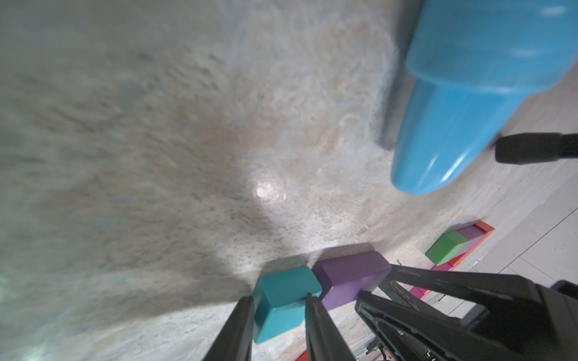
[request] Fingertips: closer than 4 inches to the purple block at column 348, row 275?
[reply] yes
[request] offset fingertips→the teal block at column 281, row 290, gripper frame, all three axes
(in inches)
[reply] right by 0.0 inches, up by 0.3 inches, forward by 0.0 inches
